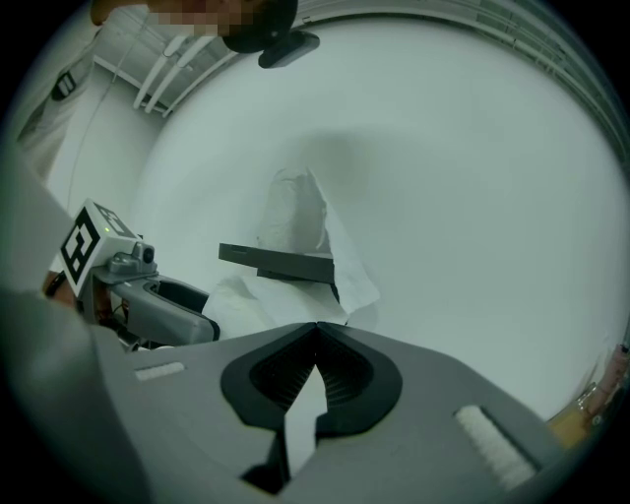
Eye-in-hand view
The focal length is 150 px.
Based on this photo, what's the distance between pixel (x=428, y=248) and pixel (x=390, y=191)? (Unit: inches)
Straight line: 3.7 inches.
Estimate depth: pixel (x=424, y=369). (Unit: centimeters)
4.5 centimeters or so.
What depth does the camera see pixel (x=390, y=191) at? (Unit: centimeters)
18.8 centimeters, roughly.
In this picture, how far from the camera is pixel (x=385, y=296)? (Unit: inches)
I'd estimate 7.1 inches.
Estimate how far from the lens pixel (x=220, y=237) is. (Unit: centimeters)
Depth: 27.8 centimeters.
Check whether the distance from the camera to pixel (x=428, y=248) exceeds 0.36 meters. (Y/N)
N
